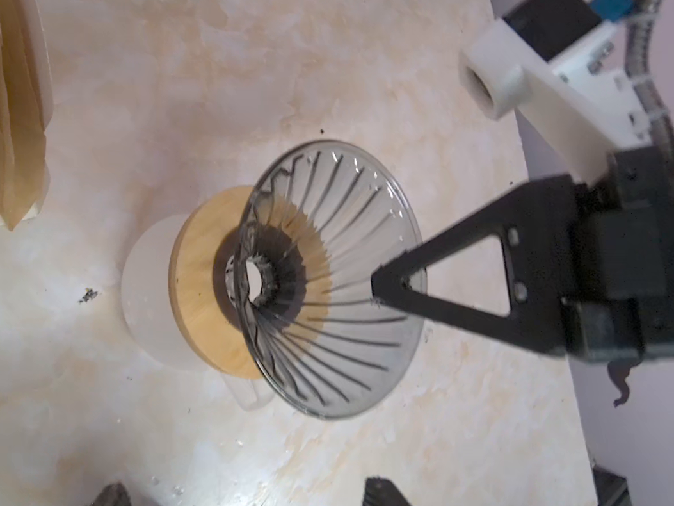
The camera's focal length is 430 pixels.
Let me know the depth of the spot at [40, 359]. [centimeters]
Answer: 23.2
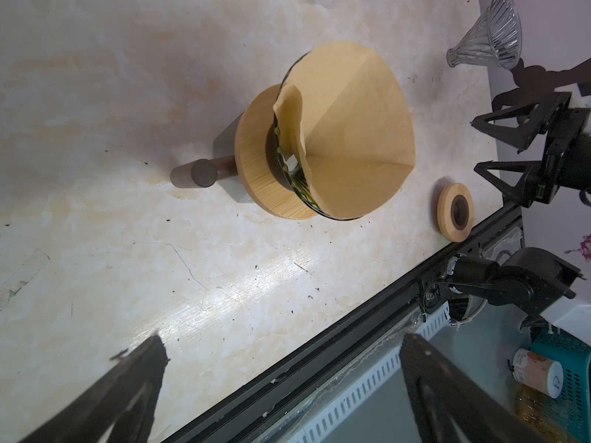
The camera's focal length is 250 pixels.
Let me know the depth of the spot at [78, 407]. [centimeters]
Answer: 6.0
